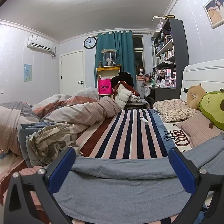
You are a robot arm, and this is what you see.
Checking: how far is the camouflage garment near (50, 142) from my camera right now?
around 43cm

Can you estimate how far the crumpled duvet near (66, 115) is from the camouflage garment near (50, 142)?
around 33cm

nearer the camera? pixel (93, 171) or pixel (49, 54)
pixel (93, 171)

